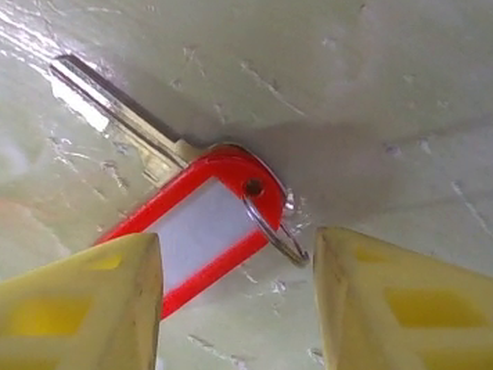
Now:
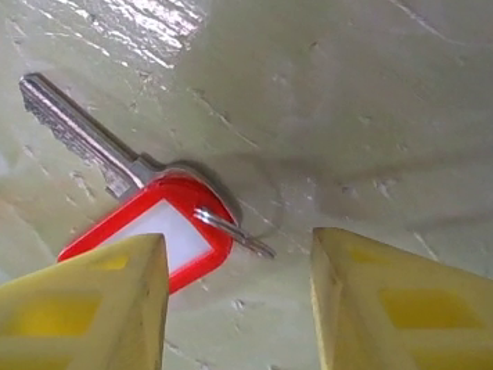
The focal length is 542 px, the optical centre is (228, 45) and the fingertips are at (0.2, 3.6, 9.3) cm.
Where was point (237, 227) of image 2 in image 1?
[286, 200]
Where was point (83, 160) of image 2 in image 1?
[117, 146]
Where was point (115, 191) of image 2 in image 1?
[152, 178]
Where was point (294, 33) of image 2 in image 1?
out of view
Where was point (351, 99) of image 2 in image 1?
[396, 58]
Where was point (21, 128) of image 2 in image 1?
[47, 117]
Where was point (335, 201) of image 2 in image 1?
[380, 163]
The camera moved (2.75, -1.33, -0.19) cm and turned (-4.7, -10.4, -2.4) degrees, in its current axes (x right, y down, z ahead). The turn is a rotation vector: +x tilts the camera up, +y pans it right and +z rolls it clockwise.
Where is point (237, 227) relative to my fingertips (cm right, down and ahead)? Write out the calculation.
Same point in image 1: (286, 200)
Lens distortion: small
Without the rotation = (286, 200) rotated by (4.7, 10.4, 2.4) degrees = (381, 162)
Disparity in x = 381 - 237 = 144 px
Pixels from centre = 381 - 228 = 153 px
Depth = (focal length × move right - pixels from centre × move ahead) / disparity = (542 × 2.75 - 153 × (-0.19)) / 144 = (1490.5 - (-29.07)) / 144 = 1519.57 / 144 = 10.6 cm
Right of the camera = (x - centre x) × depth / focal length = (237 - 228) × 10.6 / 542 = 0.2 cm
Down from the camera = (y - centre y) × depth / focal length = (227 - 45) × 10.6 / 542 = 3.6 cm
Offset = (right, down, depth) - fingertips = (0.2, 3.6, 10.6) - (0.2, 3.6, 9.3) = (0.0, 0.0, 1.3) cm
Between the fingers? maybe
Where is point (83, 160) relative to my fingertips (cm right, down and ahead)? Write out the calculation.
Same point in image 1: (117, 146)
Lens distortion: small
Without the rotation = (117, 146) rotated by (4.7, 10.4, 2.4) degrees = (215, 96)
Disparity in x = 215 - 83 = 132 px
Pixels from centre = 215 - 228 = -13 px
Depth = (focal length × move right - pixels from centre × move ahead) / disparity = (542 × 2.75 - (-13) × (-0.19)) / 132 = (1490.5 - 2.47) / 132 = 1488.03 / 132 = 11.3 cm
Right of the camera = (x - centre x) × depth / focal length = (83 - 228) × 11.3 / 542 = -3.0 cm
Down from the camera = (y - centre y) × depth / focal length = (160 - 45) × 11.3 / 542 = 2.4 cm
Offset = (right, down, depth) - fingertips = (-3.0, 2.4, 11.3) - (0.2, 3.6, 9.3) = (-3.2, -1.2, 2.0) cm
Between the fingers? no
